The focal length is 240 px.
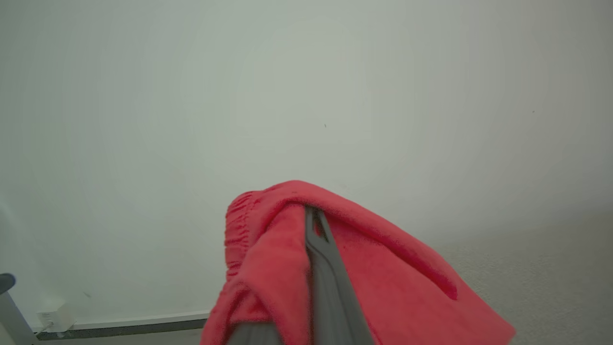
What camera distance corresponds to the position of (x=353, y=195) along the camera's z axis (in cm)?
65.0

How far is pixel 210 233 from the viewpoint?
27.19 inches

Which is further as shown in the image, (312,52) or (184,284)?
(184,284)

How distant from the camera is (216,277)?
73.7cm

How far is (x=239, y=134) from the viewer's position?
23.93 inches

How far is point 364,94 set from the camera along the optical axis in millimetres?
573

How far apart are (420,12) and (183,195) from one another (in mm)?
748

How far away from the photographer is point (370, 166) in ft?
2.054

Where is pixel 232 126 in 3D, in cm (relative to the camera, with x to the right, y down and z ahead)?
(-18.8, -16.4, 60.2)

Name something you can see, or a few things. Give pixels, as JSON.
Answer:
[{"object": "garment", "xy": [383, 273]}]

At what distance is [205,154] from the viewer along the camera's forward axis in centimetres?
62.3

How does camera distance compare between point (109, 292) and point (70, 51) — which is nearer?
point (70, 51)

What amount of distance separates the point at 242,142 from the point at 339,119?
25.6cm

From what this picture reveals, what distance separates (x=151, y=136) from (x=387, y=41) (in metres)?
0.635

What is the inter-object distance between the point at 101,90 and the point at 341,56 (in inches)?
23.94

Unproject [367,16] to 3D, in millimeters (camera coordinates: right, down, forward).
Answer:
(140, -395, 522)

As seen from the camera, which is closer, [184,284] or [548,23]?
[548,23]

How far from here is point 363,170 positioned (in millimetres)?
630
